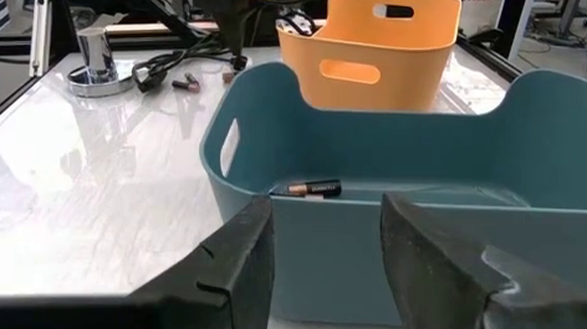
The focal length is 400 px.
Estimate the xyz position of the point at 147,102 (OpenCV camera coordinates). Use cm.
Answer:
(-19.3, -8.3, 53.1)

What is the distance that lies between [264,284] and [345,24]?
1.720ft

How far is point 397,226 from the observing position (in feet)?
0.295

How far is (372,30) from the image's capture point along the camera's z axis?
22.04 inches

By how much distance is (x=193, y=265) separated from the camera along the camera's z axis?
2.69 inches

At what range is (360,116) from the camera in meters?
0.348

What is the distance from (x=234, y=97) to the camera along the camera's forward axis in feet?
0.958

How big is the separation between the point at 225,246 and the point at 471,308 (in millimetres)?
42

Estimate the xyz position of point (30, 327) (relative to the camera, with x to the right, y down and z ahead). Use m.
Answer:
(-0.023, 0.014, 0.035)

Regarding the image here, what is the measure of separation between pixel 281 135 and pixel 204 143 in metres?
0.136

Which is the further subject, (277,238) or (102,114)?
(102,114)

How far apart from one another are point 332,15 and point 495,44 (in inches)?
13.15

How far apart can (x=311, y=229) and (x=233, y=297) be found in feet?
0.429

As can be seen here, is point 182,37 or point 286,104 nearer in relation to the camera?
point 286,104

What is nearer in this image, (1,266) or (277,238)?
(277,238)

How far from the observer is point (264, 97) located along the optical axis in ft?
1.068

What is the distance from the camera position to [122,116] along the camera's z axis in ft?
1.642

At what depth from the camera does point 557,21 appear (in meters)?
3.298

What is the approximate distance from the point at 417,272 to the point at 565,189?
0.294m

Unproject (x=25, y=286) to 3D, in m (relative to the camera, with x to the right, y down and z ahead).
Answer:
(-0.194, 0.088, 0.293)

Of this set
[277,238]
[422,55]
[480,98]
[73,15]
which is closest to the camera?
[277,238]

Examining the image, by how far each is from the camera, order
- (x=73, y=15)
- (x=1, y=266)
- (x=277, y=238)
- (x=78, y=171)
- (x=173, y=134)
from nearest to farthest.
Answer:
(x=277, y=238) → (x=1, y=266) → (x=78, y=171) → (x=173, y=134) → (x=73, y=15)

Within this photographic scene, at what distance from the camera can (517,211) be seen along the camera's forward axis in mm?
176
